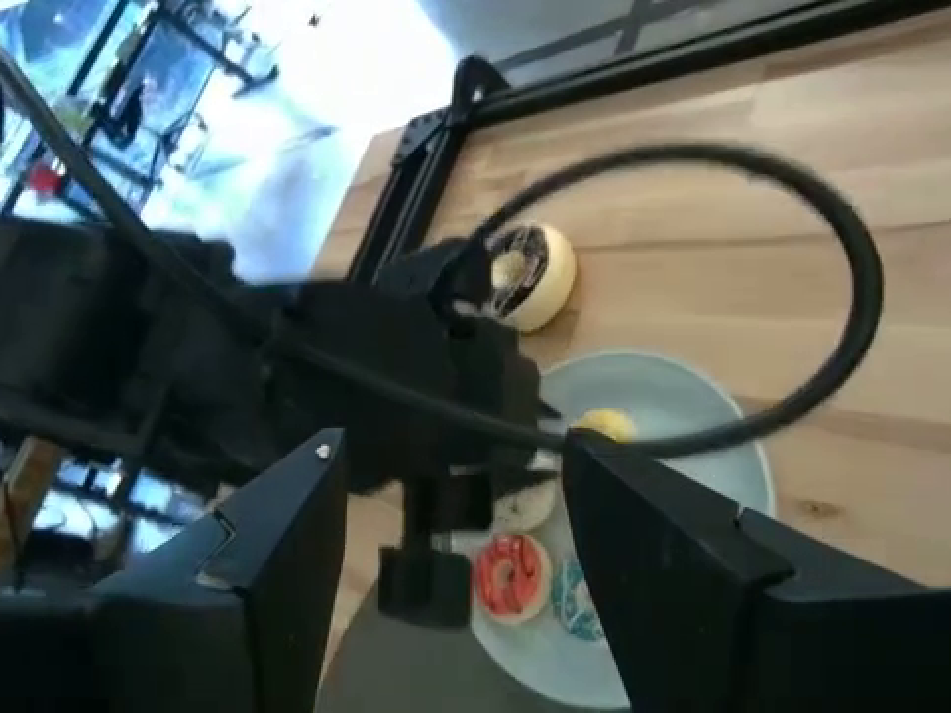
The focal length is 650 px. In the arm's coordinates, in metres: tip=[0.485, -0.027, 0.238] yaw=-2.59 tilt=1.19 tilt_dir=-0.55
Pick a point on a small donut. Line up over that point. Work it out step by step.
Small donut: pixel (514, 573)
Going straight down, the gripper lands at: (913, 651)
Gap right in the picture ≈ -0.164 m
Gap up in the picture ≈ 0.058 m
Picture right, in the arm's axes = (cos(yaw), sin(yaw)) = (cos(-2.59), sin(-2.59)) = (-0.852, -0.524)
Picture up, in the arm's axes = (-sin(yaw), cos(yaw)) = (0.524, -0.852)
Move = gap right × picture right + gap up × picture up = -0.164 × (-0.852, -0.524) + 0.058 × (0.524, -0.852) = (0.170, 0.037) m
New position = tip + move = (0.485, -0.027) + (0.170, 0.037) = (0.655, 0.010) m
Length of the move = √(0.170² + 0.037²) = 0.174 m
Lined up before the move (within 0.02 m)? 0.174 ≥ 0.02, so no
